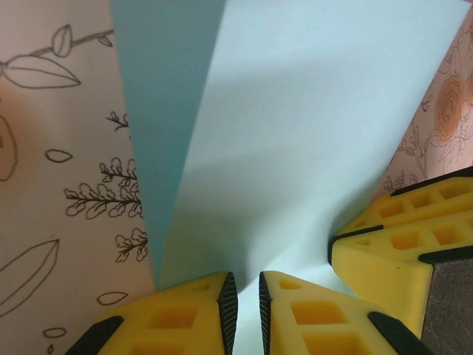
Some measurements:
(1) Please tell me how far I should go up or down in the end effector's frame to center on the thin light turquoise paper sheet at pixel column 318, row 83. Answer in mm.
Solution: 58mm up
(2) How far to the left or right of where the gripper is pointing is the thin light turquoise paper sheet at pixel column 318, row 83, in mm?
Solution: 26mm right
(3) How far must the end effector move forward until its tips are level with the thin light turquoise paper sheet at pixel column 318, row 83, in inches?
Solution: Around 1.4in
